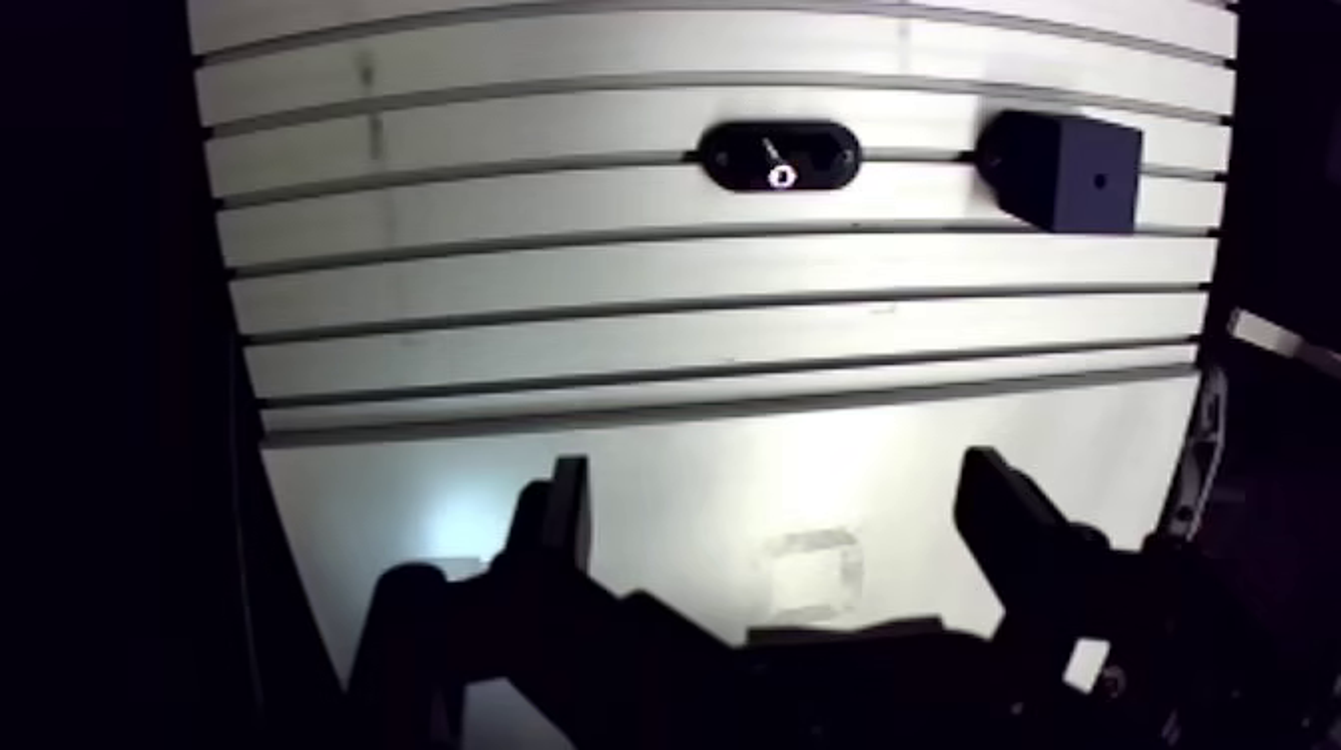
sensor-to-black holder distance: 18.1 inches
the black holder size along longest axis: 4.6 inches
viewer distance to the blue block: 16.4 inches
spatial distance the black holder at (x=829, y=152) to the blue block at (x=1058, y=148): 6.0 inches
